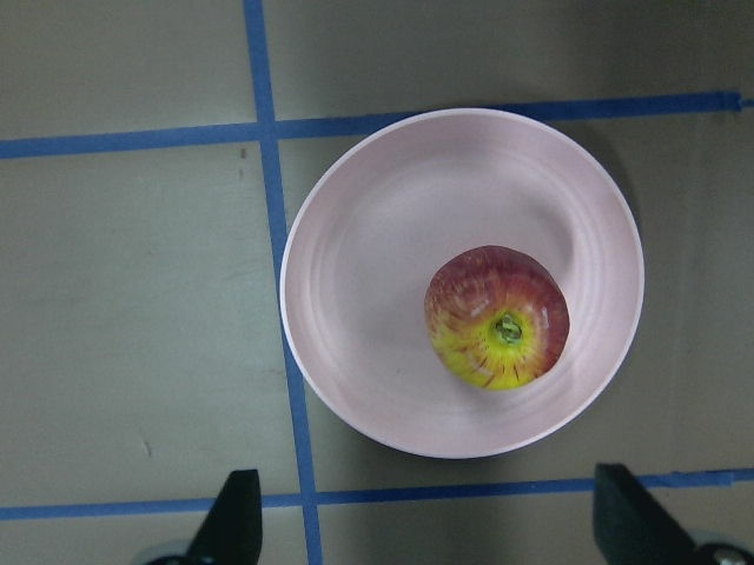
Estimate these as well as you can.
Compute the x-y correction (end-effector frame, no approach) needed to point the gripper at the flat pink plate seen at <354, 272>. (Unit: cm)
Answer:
left 3 and up 5
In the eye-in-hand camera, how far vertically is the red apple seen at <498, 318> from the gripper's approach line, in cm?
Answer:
up 3
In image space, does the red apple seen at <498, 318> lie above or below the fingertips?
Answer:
above
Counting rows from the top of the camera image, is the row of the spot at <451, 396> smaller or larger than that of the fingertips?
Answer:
smaller
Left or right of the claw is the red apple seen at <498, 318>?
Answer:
right
